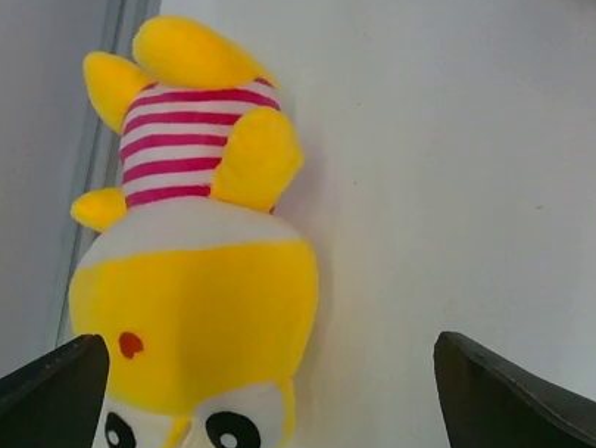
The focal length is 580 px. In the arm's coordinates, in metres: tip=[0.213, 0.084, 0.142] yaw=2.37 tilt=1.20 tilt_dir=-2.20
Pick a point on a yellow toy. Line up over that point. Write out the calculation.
Yellow toy: pixel (192, 289)
Spot straight below the gripper: (365, 395)
Offset right in the image: about -0.047 m
Offset up in the image: about 0.032 m
Image right, in the arm's axes = (cos(yaw), sin(yaw)) = (cos(2.37), sin(2.37)) = (-0.717, 0.697)
Image up, in the arm's axes = (-sin(yaw), cos(yaw)) = (-0.697, -0.717)
Move = offset right * image right + offset up * image up = -0.047 * (-0.717, 0.697) + 0.032 * (-0.697, -0.717) = (0.011, -0.056) m
Goal = tip + move = (0.213, 0.084) + (0.011, -0.056) = (0.224, 0.028) m
Distance to move = sqrt(0.011^2 + (-0.056)^2) = 0.057 m
Lined up before moving (within 0.02 m)? 0.057 >= 0.02, so no
